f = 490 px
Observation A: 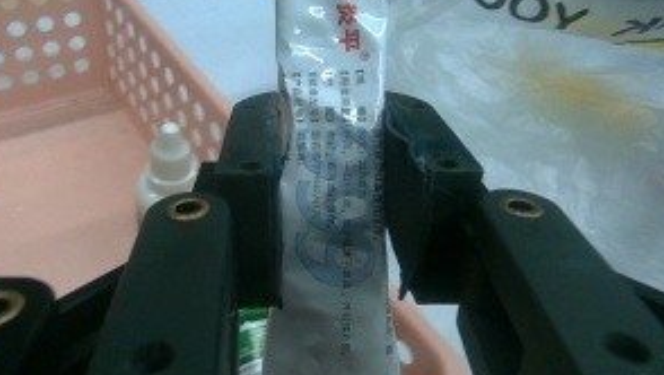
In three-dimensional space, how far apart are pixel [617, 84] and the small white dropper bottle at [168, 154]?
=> 40.8cm
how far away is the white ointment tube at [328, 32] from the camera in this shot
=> 8.6cm
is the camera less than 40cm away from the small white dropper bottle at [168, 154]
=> Yes
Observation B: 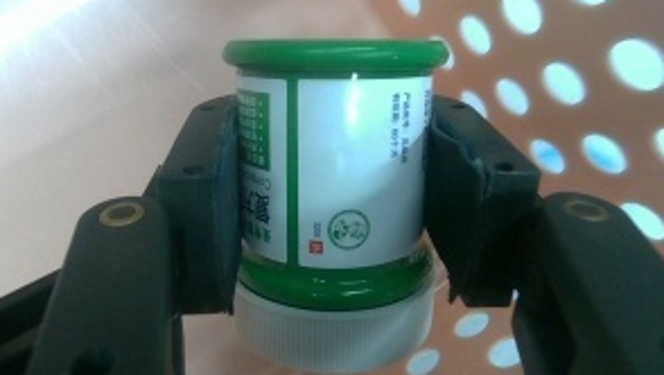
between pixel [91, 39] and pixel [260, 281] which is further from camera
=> Pixel [91, 39]
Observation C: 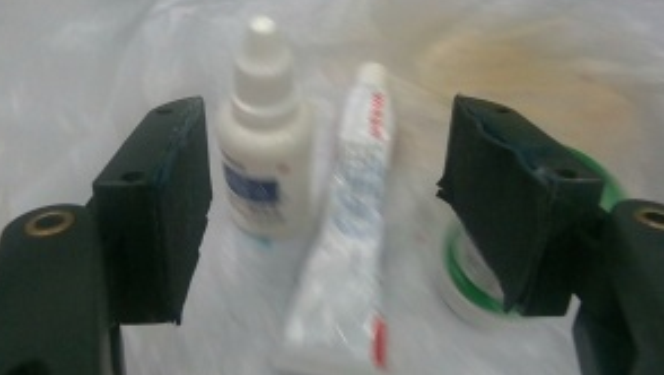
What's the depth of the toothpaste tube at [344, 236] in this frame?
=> 17.1cm
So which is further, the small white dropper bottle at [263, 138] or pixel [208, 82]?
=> Pixel [208, 82]
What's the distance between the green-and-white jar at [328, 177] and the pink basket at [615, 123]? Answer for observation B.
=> 4.9cm
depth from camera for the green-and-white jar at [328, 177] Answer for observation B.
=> 8.5cm
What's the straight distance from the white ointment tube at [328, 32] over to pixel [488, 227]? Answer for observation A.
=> 4.2cm
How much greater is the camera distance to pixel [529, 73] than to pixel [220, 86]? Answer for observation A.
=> 7.5cm
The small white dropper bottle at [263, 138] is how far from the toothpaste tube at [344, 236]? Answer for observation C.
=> 5.1cm
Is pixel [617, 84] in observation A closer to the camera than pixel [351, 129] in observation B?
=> No
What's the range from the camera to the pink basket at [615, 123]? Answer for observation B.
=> 8.5cm
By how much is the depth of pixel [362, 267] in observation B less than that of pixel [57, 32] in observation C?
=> 14.3cm
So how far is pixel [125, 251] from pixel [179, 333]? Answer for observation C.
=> 9.6cm
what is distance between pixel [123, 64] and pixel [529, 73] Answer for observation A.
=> 32.1cm
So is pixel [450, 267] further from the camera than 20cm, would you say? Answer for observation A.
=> No
